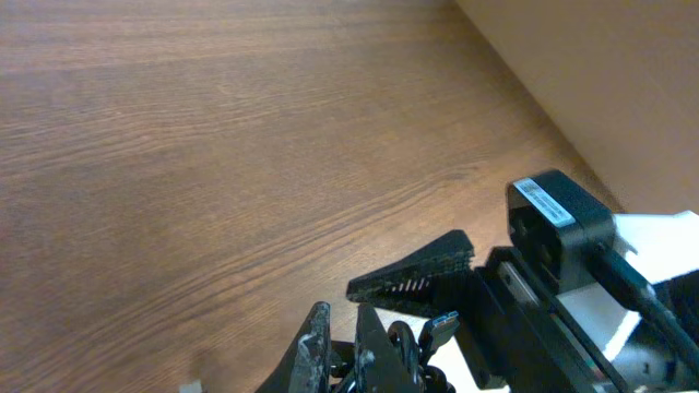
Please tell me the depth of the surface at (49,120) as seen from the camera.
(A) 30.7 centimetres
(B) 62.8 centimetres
A
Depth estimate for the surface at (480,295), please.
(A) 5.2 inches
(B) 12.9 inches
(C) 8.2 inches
C
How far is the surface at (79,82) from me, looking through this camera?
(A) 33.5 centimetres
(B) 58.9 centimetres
A
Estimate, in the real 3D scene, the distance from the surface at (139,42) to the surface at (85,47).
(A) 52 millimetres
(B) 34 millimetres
A
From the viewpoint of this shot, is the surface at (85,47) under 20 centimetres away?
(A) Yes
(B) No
B
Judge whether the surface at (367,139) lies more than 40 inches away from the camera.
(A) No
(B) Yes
A
